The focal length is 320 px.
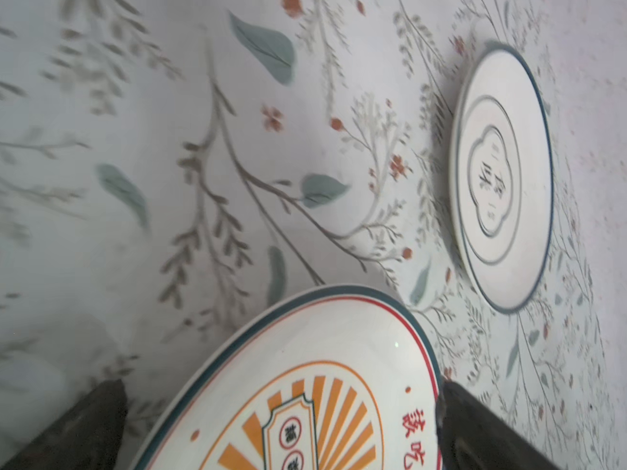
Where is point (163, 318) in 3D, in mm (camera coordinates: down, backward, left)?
(25, -102, 49)

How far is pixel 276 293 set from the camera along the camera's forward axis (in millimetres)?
132

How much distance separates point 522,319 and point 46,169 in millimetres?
340

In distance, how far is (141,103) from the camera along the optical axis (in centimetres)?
9.6

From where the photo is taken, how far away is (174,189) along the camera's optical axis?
0.339 feet

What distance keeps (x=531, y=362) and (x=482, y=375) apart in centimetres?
9.1

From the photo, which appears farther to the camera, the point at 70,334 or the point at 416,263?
the point at 416,263

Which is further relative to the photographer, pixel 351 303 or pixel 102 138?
pixel 351 303

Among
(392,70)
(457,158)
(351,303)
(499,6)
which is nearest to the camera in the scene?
(351,303)

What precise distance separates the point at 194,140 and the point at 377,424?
0.149 meters

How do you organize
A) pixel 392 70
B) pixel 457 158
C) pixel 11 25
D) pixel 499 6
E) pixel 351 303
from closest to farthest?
1. pixel 11 25
2. pixel 351 303
3. pixel 392 70
4. pixel 457 158
5. pixel 499 6

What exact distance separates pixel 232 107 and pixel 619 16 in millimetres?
434

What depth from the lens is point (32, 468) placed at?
6.1 centimetres

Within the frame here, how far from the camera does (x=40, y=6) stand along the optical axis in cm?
7.8

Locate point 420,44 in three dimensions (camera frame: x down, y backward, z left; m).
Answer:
(-0.107, -0.191, -0.063)

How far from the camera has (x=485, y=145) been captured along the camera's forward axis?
0.763 ft

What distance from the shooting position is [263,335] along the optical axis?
116mm

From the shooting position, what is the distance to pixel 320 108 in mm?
144

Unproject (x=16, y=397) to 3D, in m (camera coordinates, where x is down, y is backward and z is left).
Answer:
(0.039, -0.078, 0.076)

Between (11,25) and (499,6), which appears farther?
(499,6)

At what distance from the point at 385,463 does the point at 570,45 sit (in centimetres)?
44.1

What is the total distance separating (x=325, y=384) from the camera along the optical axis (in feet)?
0.457

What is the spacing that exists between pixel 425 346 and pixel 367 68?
143mm
